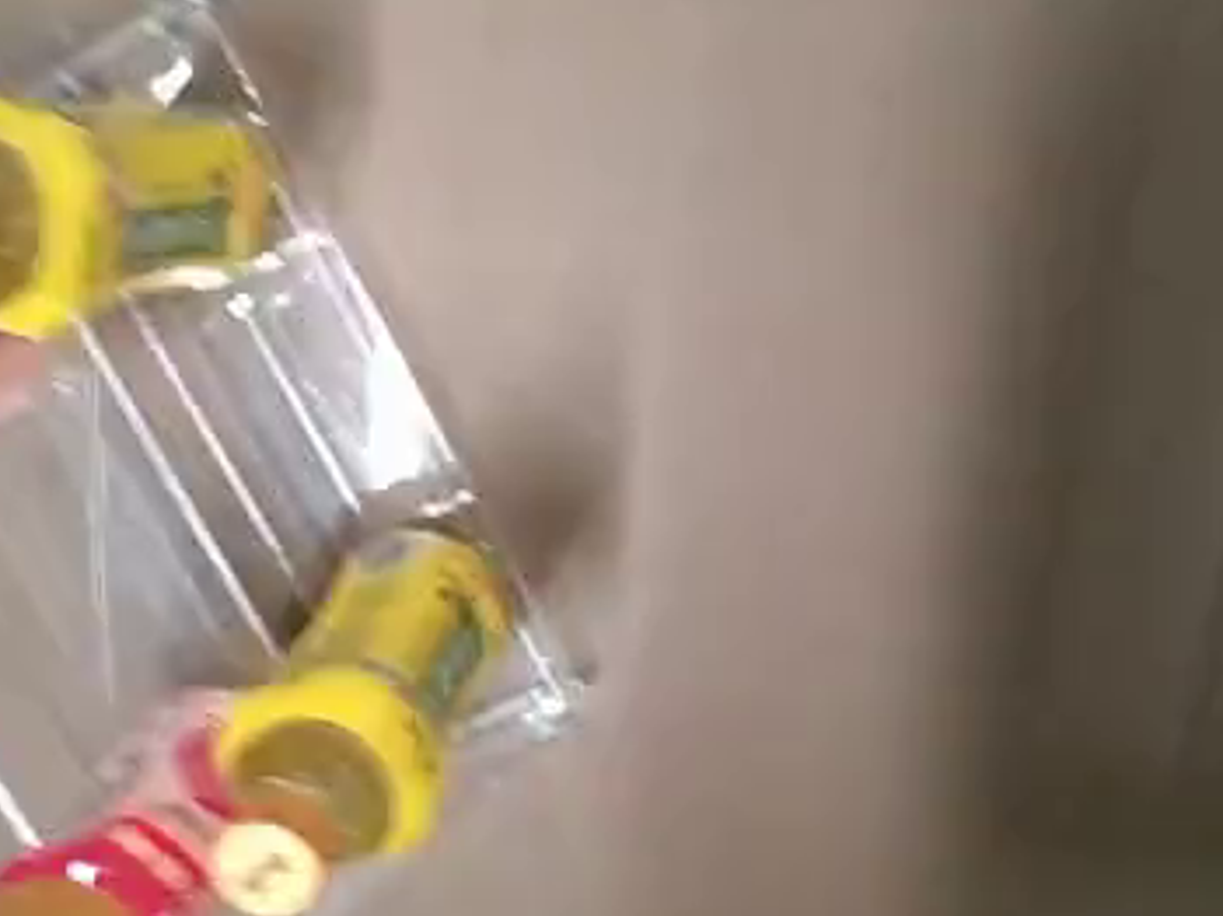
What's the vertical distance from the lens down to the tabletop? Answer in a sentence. The camera is 51.6 centimetres above the tabletop.
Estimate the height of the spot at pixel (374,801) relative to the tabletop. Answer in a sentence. Measured up from the tabletop, the spot at pixel (374,801) is at 17.9 centimetres.
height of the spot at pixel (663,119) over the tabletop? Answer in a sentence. The spot at pixel (663,119) is 0.0 centimetres above the tabletop.
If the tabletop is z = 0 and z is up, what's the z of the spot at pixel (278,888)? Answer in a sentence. The spot at pixel (278,888) is 21.7 centimetres above the tabletop.
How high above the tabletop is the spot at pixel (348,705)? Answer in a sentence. The spot at pixel (348,705) is 17.0 centimetres above the tabletop.
